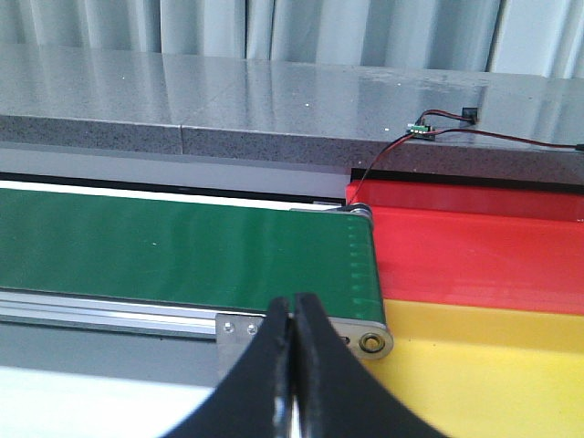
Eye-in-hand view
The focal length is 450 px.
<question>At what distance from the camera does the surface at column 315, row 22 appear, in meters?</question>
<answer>Somewhere near 1.132m.</answer>
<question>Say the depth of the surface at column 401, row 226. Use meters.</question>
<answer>The surface at column 401, row 226 sits about 0.544m away.</answer>
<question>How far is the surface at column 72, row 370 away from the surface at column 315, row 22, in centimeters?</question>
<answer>Somewhere around 101.7cm.</answer>
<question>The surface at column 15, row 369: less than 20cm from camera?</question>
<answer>No.</answer>
